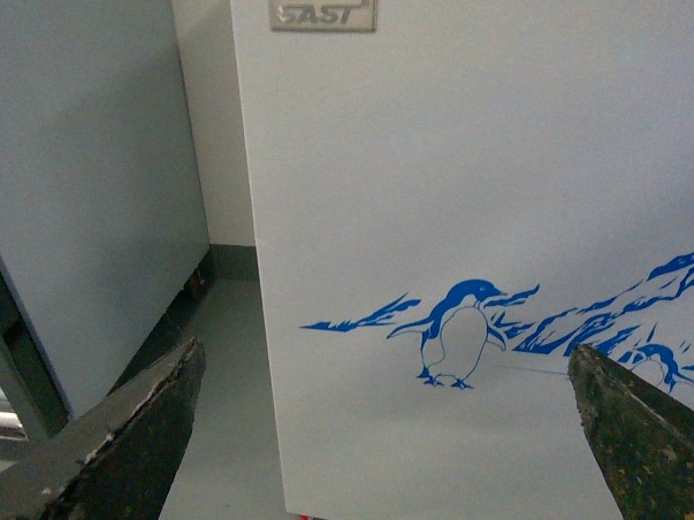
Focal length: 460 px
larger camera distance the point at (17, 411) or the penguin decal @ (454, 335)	the point at (17, 411)
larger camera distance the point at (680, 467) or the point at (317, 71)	the point at (317, 71)
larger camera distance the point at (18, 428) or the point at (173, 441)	the point at (18, 428)
